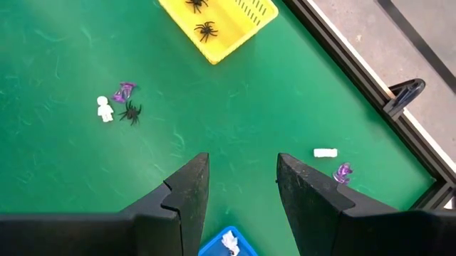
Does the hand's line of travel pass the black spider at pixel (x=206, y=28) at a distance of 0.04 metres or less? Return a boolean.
false
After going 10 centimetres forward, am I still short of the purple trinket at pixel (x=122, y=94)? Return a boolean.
true
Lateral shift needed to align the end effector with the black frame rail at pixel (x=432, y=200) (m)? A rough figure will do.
right 0.29 metres
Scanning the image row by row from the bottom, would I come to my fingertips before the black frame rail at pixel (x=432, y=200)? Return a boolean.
false
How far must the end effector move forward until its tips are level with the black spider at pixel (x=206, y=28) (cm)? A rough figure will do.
approximately 28 centimetres
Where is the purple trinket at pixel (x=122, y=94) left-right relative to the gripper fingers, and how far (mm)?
left 157 millimetres
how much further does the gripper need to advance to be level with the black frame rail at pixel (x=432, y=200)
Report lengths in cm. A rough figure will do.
approximately 18 centimetres
